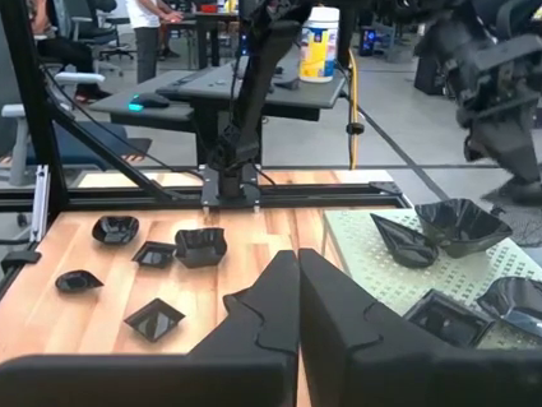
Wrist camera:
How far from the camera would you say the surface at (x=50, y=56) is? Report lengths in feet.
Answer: 11.1 ft
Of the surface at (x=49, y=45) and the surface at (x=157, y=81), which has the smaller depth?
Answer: the surface at (x=157, y=81)
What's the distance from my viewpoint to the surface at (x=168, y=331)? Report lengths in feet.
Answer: 1.9 ft
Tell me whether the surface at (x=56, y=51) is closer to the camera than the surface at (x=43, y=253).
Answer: nope
